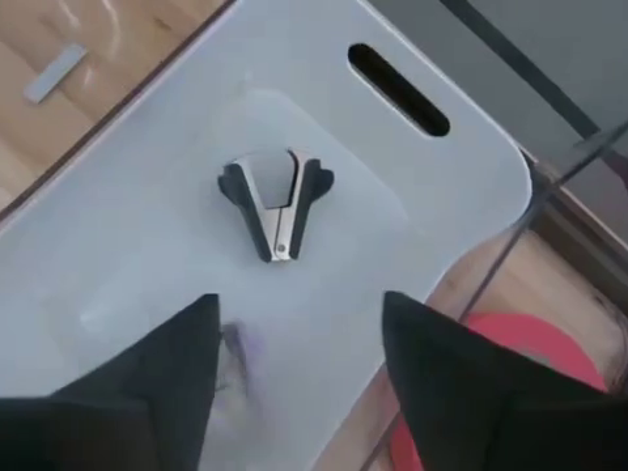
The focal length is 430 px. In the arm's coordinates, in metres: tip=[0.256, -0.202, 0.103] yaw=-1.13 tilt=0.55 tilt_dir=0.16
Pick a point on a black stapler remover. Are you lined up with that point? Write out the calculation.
Black stapler remover: pixel (283, 233)
Spot straight below the gripper: (249, 310)
Gap right in the image ≈ 0.015 m
Gap up in the image ≈ 0.037 m
Image right, in the arm's axes = (cos(yaw), sin(yaw)) = (cos(-1.13), sin(-1.13)) = (0.427, -0.904)
Image up, in the arm's axes = (-sin(yaw), cos(yaw)) = (0.904, 0.427)
Move = gap right × image right + gap up × image up = 0.015 × (0.427, -0.904) + 0.037 × (0.904, 0.427) = (0.040, 0.002) m
New position = tip + move = (0.256, -0.202) + (0.040, 0.002) = (0.296, -0.200) m
Length of the move = √(0.040² + 0.002²) = 0.040 m
Lined up (within 0.02 m)? 0.040 ≥ 0.02, so no
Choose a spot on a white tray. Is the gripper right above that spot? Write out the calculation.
White tray: pixel (111, 263)
Spot straight below the gripper: (249, 310)
Gap right in the image ≈ -0.067 m
Gap up in the image ≈ 0.022 m
Image right, in the arm's axes = (cos(yaw), sin(yaw)) = (cos(-1.13), sin(-1.13)) = (0.427, -0.904)
Image up, in the arm's axes = (-sin(yaw), cos(yaw)) = (0.904, 0.427)
Move = gap right × image right + gap up × image up = -0.067 × (0.427, -0.904) + 0.022 × (0.904, 0.427) = (-0.009, 0.070) m
New position = tip + move = (0.256, -0.202) + (-0.009, 0.070) = (0.247, -0.132) m
Length of the move = √((-0.009)² + 0.070²) = 0.071 m
Lined up (within 0.02 m)? 0.071 ≥ 0.02, so no
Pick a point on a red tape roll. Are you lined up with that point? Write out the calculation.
Red tape roll: pixel (571, 351)
Spot straight below the gripper: (249, 310)
Gap right in the image ≈ 0.168 m
Gap up in the image ≈ -0.021 m
Image right, in the arm's axes = (cos(yaw), sin(yaw)) = (cos(-1.13), sin(-1.13)) = (0.427, -0.904)
Image up, in the arm's axes = (-sin(yaw), cos(yaw)) = (0.904, 0.427)
Move = gap right × image right + gap up × image up = 0.168 × (0.427, -0.904) + (-0.021) × (0.904, 0.427) = (0.053, -0.161) m
New position = tip + move = (0.256, -0.202) + (0.053, -0.161) = (0.309, -0.363) m
Length of the move = √(0.053² + (-0.161)²) = 0.169 m
Lined up (within 0.02 m)? 0.169 ≥ 0.02, so no
